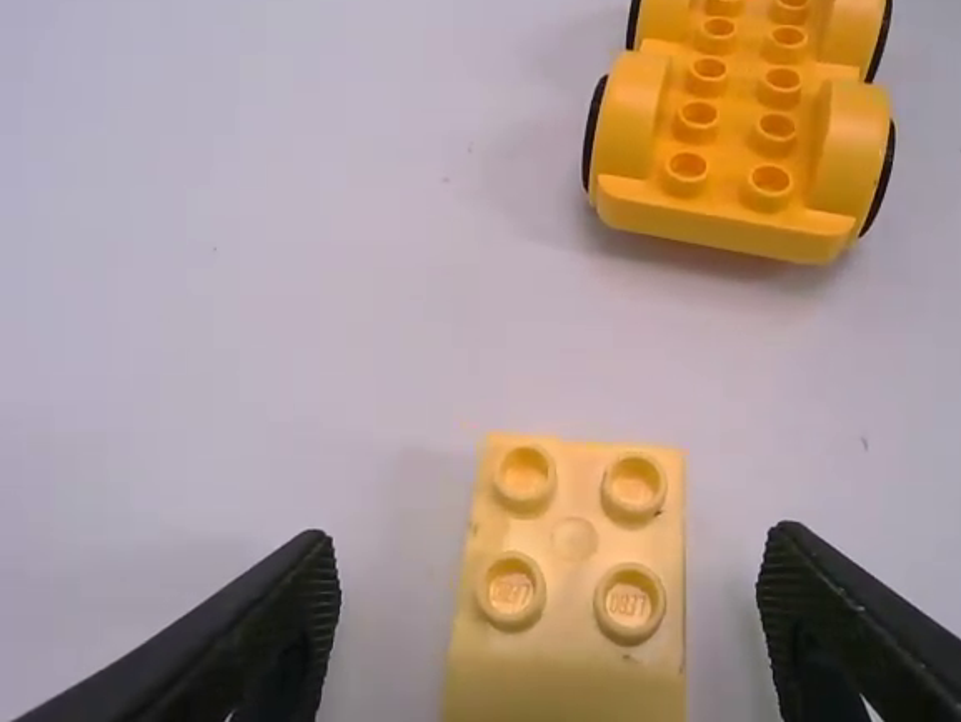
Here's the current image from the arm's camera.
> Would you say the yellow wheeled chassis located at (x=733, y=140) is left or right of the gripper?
right
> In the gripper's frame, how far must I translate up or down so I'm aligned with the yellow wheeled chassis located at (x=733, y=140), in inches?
1.9 up
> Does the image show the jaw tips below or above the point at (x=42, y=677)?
above
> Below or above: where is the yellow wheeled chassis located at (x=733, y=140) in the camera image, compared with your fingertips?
above
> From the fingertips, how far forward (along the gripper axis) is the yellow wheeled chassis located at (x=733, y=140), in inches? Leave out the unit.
2.8
